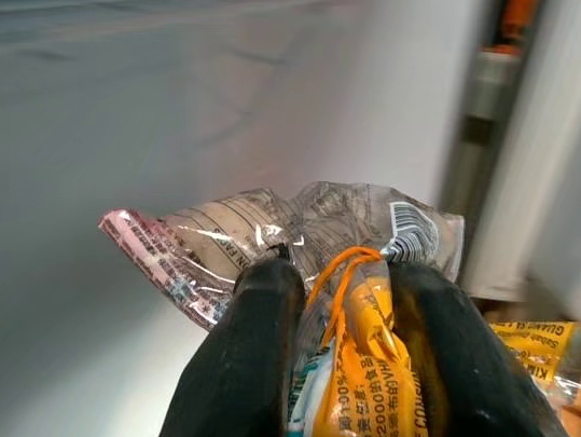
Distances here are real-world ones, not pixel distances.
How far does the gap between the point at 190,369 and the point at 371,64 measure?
0.963 feet

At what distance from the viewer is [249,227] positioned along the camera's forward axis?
10.9 cm

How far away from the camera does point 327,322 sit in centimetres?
8.6

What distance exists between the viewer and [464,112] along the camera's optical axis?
29.6 cm

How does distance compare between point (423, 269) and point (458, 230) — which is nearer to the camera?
point (423, 269)

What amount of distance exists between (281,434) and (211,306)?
0.046 metres

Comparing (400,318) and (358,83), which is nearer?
(400,318)

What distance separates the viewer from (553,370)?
0.076 metres

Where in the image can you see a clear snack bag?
[315,245]

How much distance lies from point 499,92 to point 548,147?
0.046 m

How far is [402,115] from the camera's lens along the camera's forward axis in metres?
0.321

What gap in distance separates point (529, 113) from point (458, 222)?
184mm

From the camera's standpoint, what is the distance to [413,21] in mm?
288

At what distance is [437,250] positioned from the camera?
0.113m

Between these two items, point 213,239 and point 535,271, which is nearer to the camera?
point 213,239

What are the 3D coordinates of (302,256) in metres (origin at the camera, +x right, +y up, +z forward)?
(0.003, -0.009, 0.105)

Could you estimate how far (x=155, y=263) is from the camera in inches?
3.91

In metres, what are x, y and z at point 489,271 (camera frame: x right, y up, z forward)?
(0.153, -0.041, 0.330)
